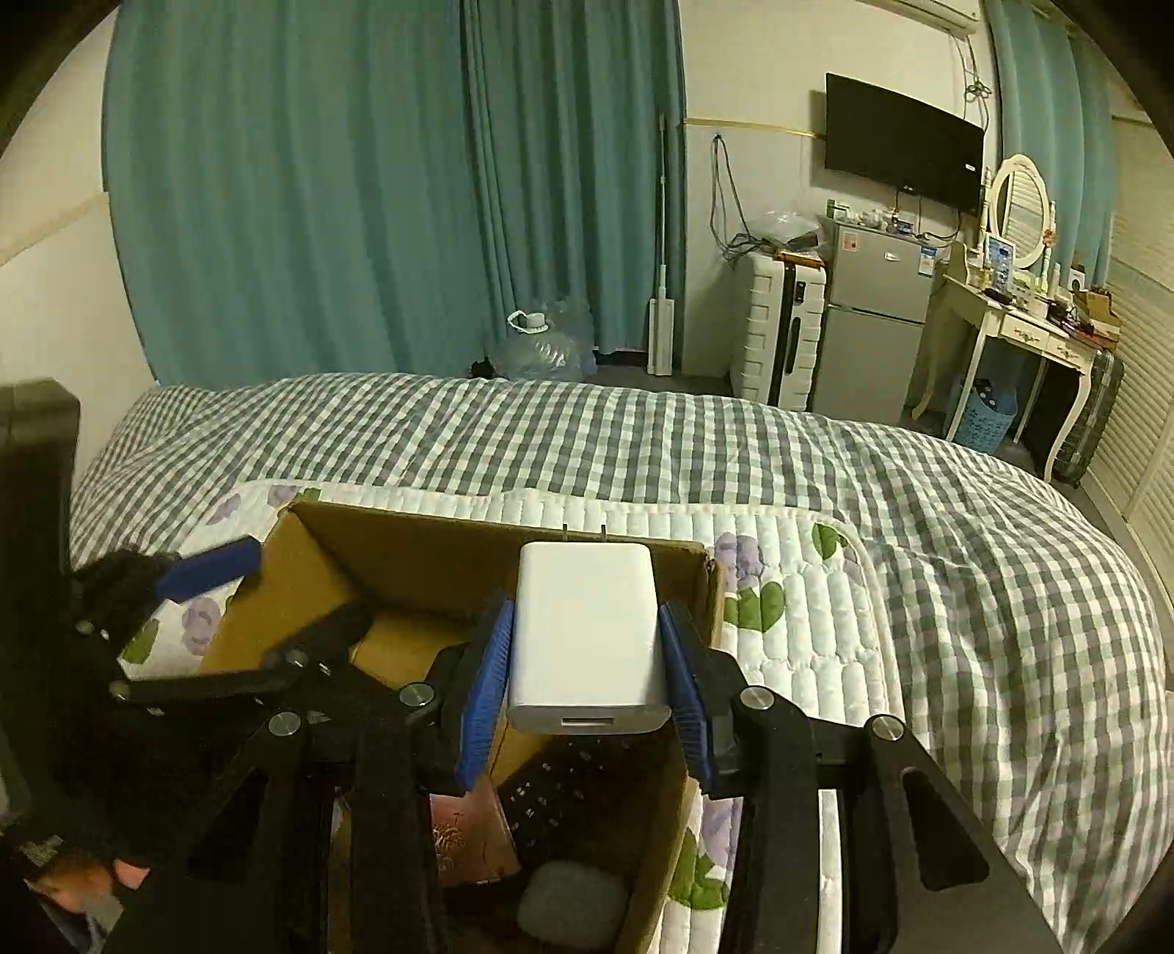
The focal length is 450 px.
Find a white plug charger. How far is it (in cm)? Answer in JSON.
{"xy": [585, 664], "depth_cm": 10.1}
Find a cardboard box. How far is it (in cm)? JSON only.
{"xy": [430, 571], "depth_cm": 22.0}
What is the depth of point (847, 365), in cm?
139.0
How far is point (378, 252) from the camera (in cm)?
120.2
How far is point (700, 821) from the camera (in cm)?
17.1
